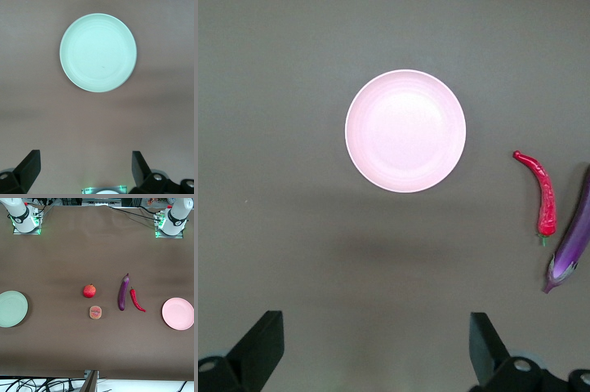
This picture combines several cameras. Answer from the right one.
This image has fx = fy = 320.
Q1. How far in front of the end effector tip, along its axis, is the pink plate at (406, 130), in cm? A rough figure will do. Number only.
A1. 38

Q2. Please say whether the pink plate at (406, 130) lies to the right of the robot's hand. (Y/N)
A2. Y.

